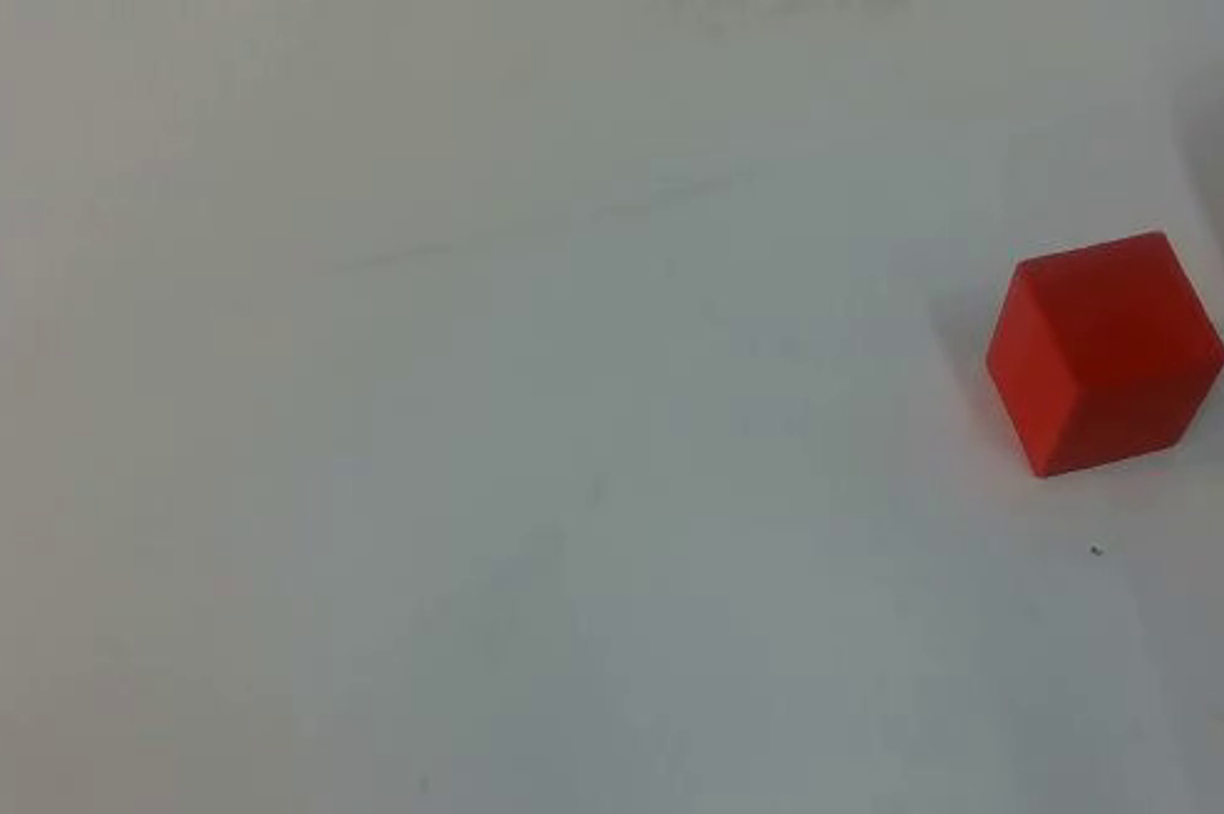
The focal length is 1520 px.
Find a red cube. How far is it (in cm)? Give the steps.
Position in the image: (1106, 353)
Endpoints: (993, 383), (1211, 322)
Size in pixels = √((1211 - 993)² + (383 - 322)²) = 226 px
Actual size ≈ 6.8 cm
Distance from the camera = focal length · actual size / size in pixels = 1520 · 6.8 / 226 = 45.7 cm
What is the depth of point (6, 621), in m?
0.44
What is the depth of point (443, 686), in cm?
43.6
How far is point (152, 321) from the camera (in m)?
0.49
